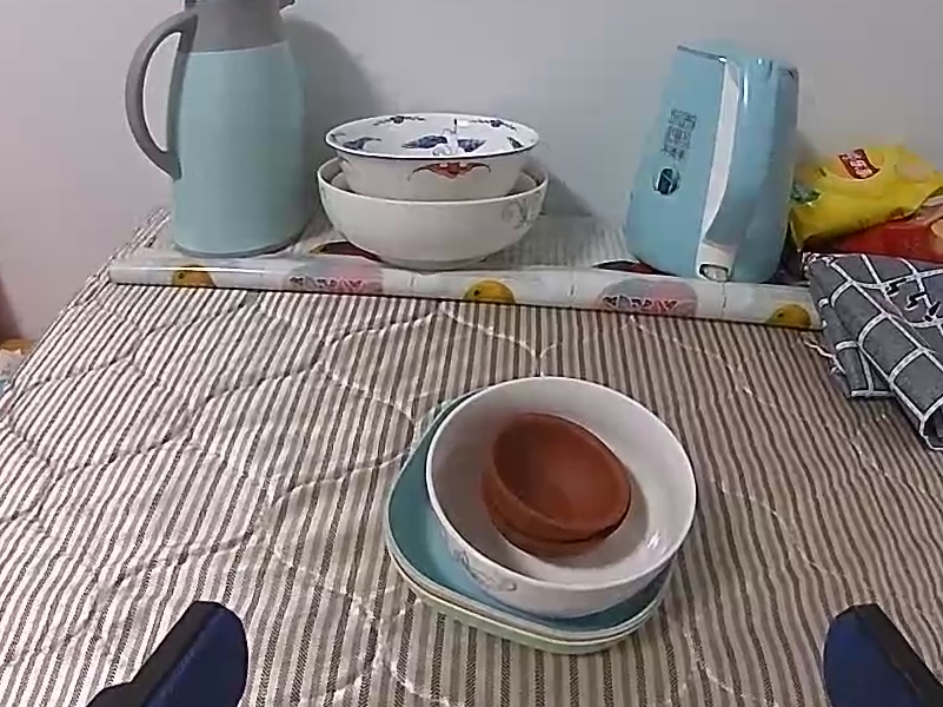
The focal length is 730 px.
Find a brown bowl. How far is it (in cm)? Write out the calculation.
Pixel: (557, 483)
Endpoints: (487, 459), (623, 517)
Span in the image = sqrt((623 - 487)^2 + (517 - 459)^2) = 148 px
Actual span ≈ 6.8 cm
Depth = focal length * actual span / span in the image = 730 * 6.8 / 148 = 33.5 cm
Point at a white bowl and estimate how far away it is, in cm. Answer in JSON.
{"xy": [583, 585], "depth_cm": 28.7}
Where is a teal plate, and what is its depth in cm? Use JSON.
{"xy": [413, 536], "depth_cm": 32.9}
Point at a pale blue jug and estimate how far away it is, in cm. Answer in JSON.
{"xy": [237, 106], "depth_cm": 51.1}
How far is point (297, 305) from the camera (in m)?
0.540
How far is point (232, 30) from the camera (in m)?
0.482
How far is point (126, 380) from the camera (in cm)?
45.4
